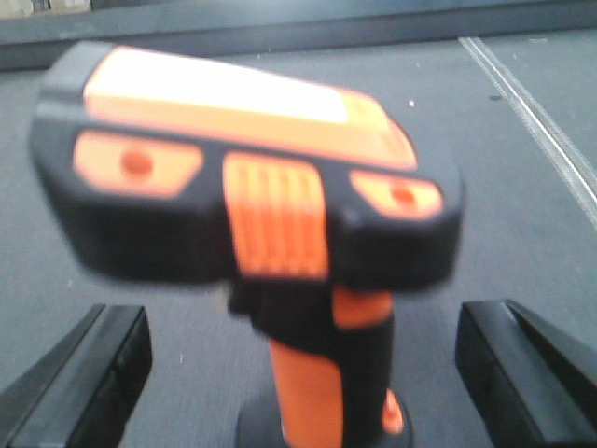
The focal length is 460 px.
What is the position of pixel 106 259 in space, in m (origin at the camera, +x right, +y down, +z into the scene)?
(-0.039, 0.011, 0.097)

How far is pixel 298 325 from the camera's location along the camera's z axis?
0.430ft

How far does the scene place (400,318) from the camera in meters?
0.27

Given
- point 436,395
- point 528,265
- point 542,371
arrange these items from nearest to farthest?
1. point 542,371
2. point 436,395
3. point 528,265

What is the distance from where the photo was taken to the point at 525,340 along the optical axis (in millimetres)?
93

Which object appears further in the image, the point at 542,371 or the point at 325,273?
the point at 325,273

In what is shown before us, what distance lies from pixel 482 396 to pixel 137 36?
70.0 centimetres

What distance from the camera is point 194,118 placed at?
10.3 cm

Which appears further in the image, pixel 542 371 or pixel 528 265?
pixel 528 265

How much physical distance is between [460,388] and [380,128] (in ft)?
0.56

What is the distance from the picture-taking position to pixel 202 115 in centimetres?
10.4

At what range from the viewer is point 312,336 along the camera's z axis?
0.435 ft

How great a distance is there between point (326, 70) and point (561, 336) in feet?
1.81

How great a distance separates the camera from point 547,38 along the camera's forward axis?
25.13 inches

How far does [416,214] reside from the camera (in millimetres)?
103

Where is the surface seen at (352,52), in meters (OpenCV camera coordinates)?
(0.080, -0.220, 0.651)

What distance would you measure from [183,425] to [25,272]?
17.7cm

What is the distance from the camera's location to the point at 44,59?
0.70 m

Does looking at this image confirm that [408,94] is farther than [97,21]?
No

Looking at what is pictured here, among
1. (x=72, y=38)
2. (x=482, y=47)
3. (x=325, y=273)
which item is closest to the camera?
(x=325, y=273)

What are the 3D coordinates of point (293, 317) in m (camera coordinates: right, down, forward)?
(0.000, 0.030, 0.130)

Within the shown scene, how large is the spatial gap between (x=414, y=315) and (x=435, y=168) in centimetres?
17.6

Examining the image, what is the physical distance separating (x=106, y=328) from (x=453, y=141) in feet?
1.30
